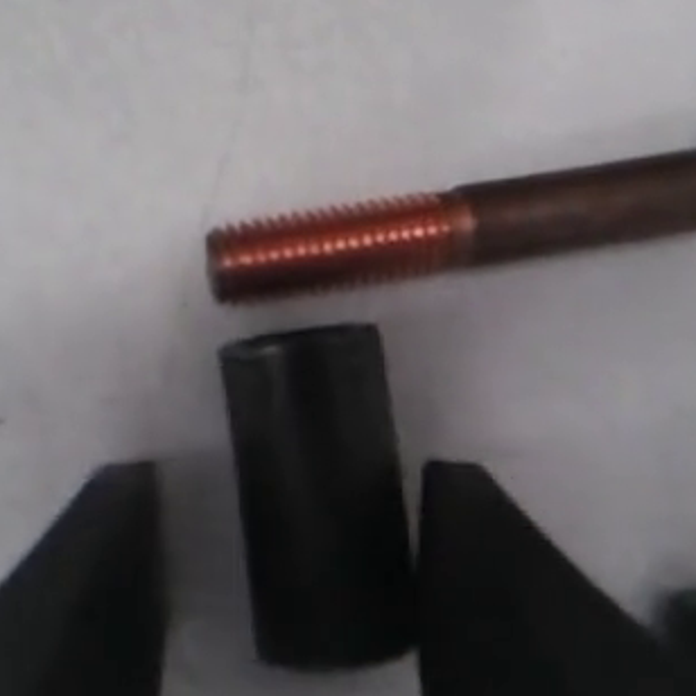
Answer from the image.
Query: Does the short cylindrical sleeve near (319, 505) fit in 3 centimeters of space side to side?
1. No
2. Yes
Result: 2. Yes
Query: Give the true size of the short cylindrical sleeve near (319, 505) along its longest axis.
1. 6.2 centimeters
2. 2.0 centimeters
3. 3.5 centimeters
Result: 3. 3.5 centimeters
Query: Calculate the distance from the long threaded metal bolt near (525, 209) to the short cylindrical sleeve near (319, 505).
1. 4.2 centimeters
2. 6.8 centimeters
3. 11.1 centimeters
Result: 1. 4.2 centimeters
